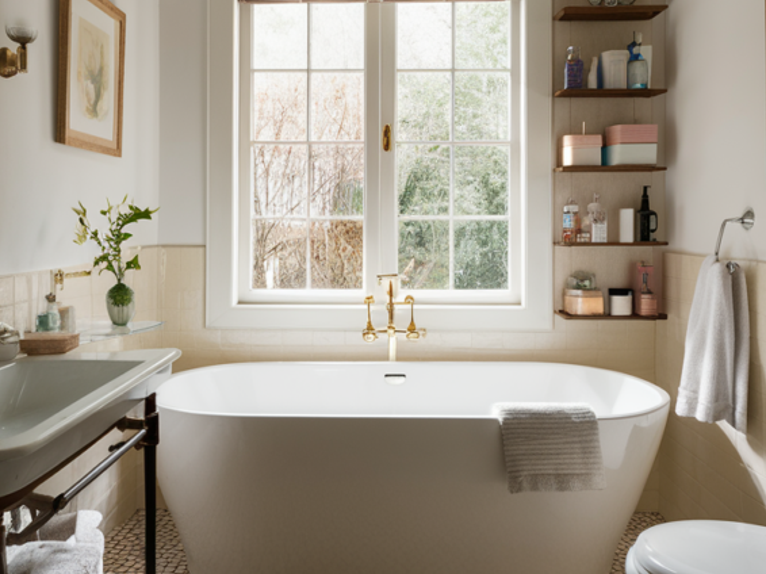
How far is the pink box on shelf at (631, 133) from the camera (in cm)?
278.9
